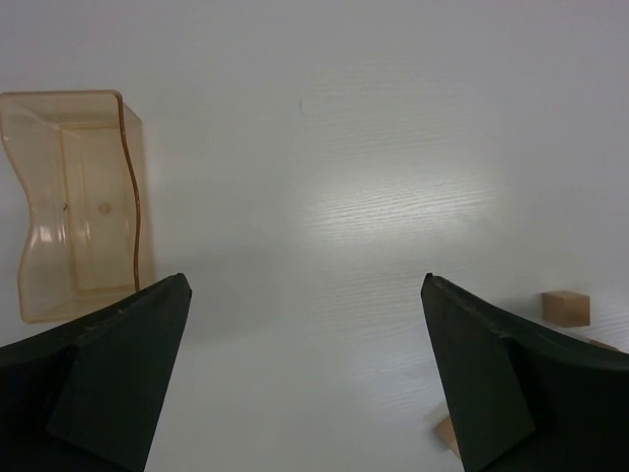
[request] Report the point-to-point distance between the cube at pixel (567, 308) and point (340, 98). A rough figure will do.
[reply] About 29cm.
[request] Report the point-to-point distance between point (485, 451) and point (441, 69). A rough figure will do.
[reply] About 36cm.
[request] Report the point-to-point distance between point (145, 365) and point (87, 319). A rough figure will do.
[reply] About 2cm.
